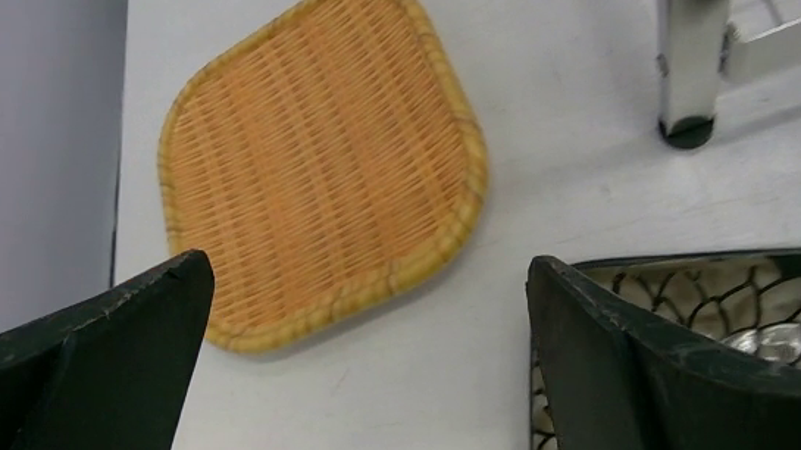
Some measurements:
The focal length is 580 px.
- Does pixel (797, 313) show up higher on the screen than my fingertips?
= no
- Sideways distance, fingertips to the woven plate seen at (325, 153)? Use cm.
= left by 3.2
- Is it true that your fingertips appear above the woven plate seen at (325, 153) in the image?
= no
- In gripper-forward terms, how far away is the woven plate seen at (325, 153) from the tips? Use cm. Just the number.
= 15.8
